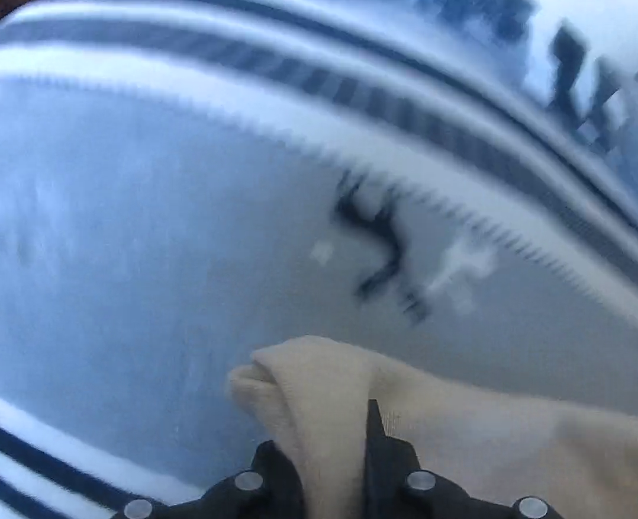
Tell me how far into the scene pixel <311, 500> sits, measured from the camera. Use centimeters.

8.0 cm

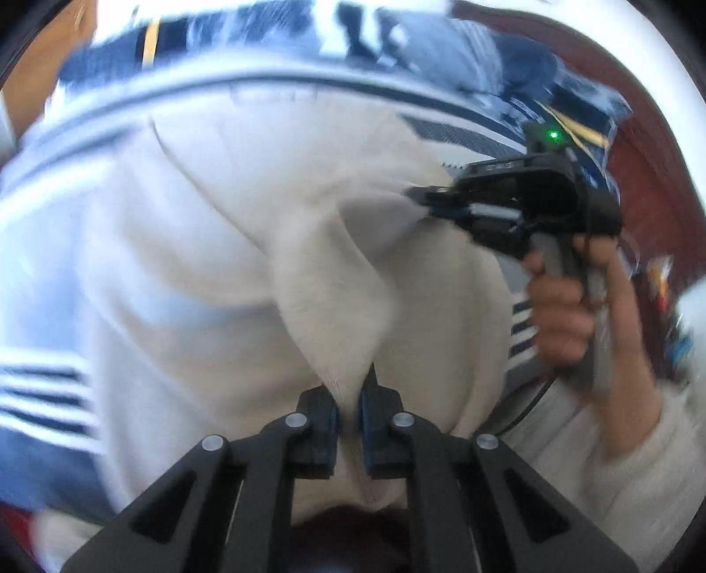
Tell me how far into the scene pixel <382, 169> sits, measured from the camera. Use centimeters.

31.4 cm

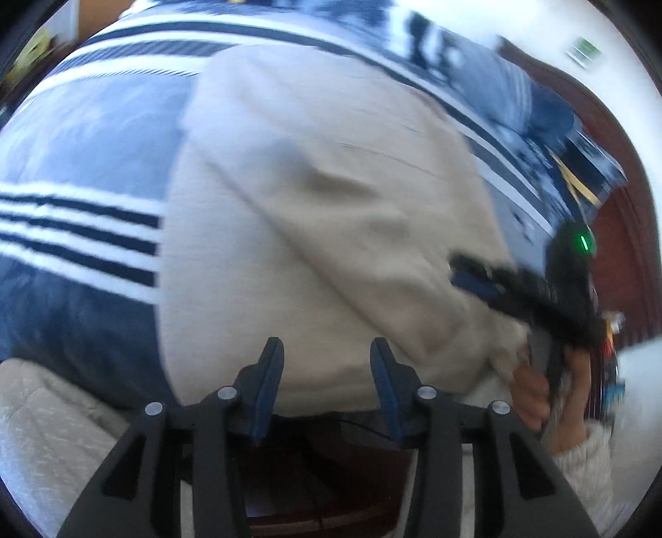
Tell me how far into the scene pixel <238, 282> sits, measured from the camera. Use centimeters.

17.8 cm

